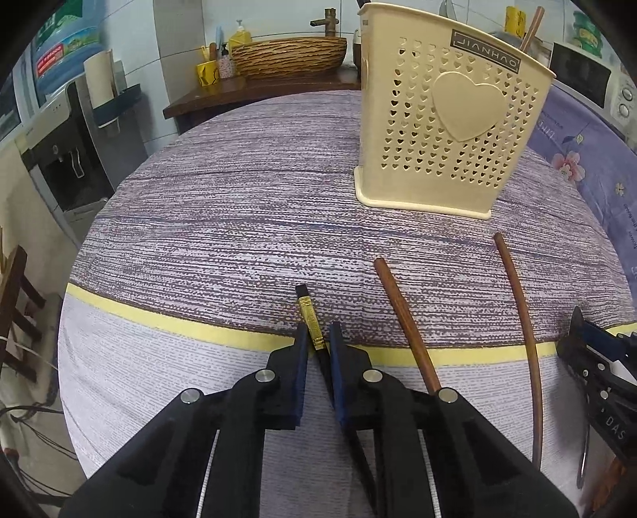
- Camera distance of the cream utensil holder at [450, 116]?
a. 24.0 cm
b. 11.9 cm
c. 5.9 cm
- b
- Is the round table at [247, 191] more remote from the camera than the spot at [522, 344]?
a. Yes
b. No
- a
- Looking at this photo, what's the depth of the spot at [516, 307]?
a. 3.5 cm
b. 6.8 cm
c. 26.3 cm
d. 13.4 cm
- d
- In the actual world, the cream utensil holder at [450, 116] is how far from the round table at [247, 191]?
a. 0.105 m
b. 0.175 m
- b
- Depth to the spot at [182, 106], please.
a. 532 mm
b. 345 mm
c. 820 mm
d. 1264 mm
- a
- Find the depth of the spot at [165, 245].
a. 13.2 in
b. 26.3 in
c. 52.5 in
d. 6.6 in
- d
